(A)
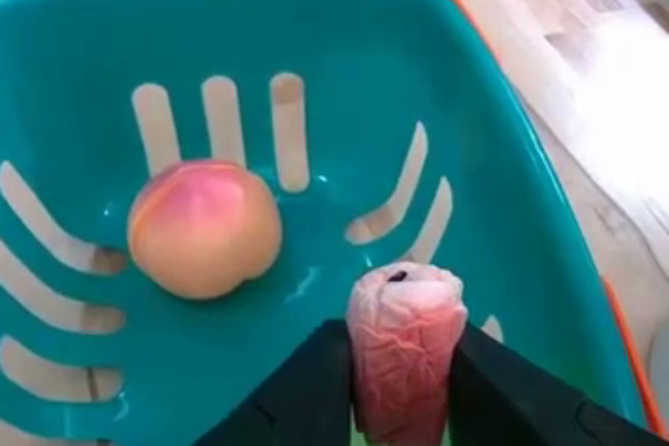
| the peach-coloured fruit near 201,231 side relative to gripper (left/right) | left |
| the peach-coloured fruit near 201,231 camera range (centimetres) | 20 |
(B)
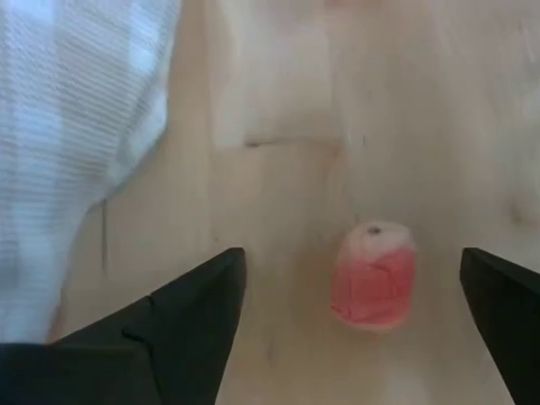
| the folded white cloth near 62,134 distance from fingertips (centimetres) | 8 |
